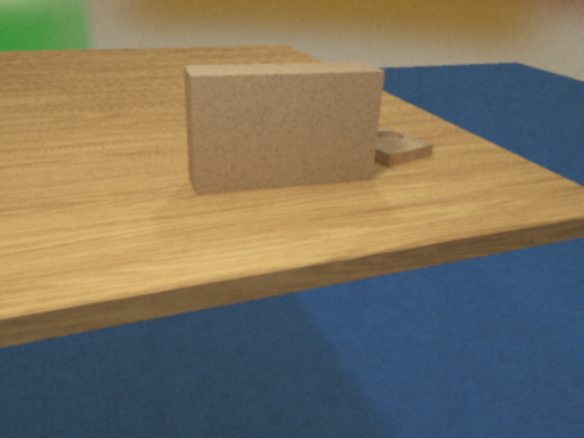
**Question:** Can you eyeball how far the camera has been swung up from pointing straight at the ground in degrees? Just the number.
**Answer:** 63

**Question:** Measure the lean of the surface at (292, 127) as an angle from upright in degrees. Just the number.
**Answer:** 0

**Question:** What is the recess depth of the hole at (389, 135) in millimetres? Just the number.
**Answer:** 9

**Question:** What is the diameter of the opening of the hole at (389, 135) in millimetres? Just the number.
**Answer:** 43

